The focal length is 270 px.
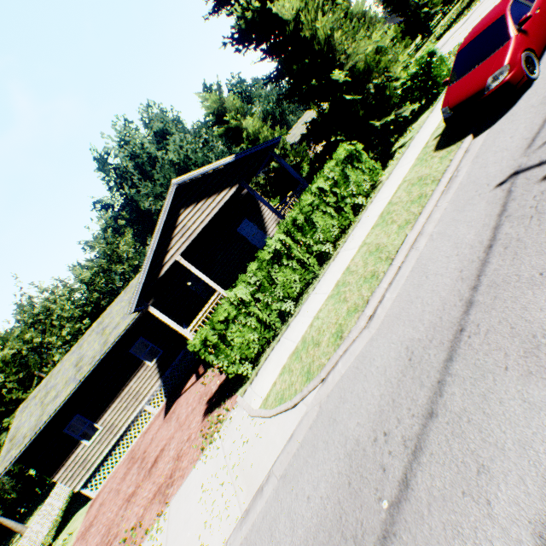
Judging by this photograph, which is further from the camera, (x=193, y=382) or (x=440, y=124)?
(x=193, y=382)

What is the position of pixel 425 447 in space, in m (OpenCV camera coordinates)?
(1.78, 2.04, 3.19)

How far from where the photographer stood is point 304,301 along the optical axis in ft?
29.3

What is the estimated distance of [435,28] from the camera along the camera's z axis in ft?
108

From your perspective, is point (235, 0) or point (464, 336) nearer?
point (464, 336)

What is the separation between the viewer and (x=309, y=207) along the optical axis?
950 centimetres

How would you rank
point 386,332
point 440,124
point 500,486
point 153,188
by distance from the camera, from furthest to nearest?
point 153,188, point 440,124, point 386,332, point 500,486

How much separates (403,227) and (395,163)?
529 cm

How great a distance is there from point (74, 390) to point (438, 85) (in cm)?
2280

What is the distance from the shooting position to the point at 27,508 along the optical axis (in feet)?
160

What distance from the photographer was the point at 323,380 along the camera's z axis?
552 centimetres

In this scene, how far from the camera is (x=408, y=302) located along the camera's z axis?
5102 mm

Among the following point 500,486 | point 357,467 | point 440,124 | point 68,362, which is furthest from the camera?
point 68,362

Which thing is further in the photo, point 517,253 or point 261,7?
point 261,7

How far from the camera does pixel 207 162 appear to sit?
49.0 meters

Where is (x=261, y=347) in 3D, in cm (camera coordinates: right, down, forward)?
(-40, 257, 941)

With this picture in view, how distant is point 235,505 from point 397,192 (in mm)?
9089

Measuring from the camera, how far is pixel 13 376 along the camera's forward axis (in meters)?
30.8

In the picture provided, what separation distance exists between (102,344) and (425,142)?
60.2ft

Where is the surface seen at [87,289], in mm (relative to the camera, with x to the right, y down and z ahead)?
(-32625, 2925, 48000)

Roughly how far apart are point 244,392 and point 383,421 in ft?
16.5

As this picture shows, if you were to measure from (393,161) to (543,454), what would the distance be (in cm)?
1137

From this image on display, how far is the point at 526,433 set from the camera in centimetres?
257
